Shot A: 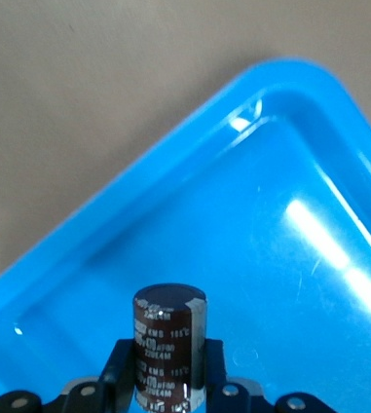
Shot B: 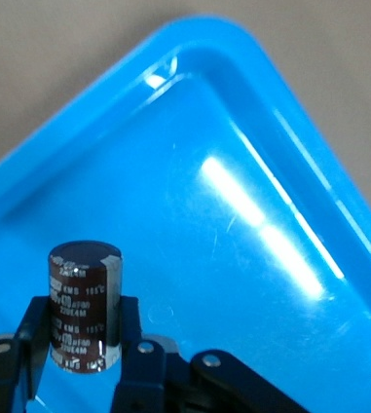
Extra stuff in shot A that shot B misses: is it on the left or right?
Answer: left
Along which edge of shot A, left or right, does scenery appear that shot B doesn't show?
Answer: left
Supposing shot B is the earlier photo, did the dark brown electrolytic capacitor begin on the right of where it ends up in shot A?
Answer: no
